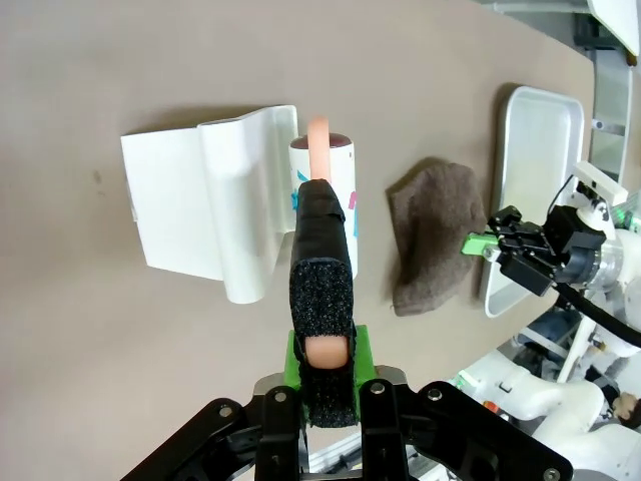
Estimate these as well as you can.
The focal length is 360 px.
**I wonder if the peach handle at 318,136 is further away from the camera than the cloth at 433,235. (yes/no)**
no

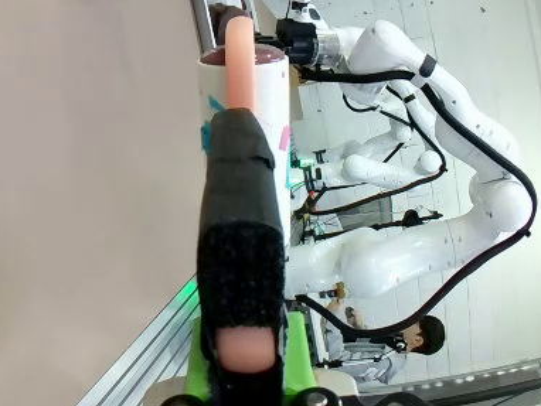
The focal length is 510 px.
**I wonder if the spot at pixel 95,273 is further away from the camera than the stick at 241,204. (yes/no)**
yes

